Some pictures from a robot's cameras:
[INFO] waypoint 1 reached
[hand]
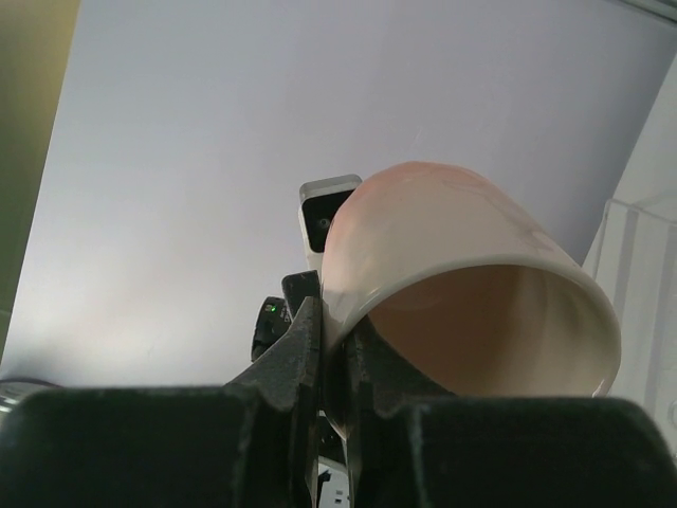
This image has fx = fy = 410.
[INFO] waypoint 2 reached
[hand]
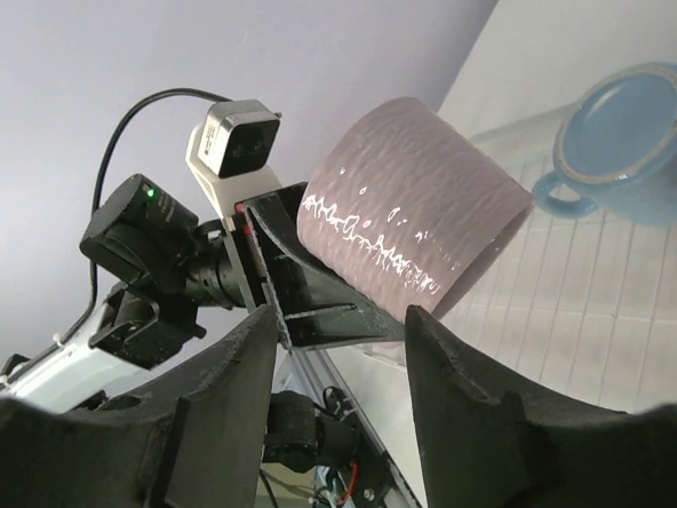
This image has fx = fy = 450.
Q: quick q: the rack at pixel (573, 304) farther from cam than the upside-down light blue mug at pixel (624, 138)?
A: Yes
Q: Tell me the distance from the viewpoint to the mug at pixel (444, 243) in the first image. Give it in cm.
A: 10.7 cm
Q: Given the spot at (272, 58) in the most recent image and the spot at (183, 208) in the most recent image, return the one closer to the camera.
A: The spot at (183, 208) in the most recent image
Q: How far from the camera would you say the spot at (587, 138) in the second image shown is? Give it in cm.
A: 33.3 cm
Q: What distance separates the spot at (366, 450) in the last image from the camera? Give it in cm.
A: 59.7 cm
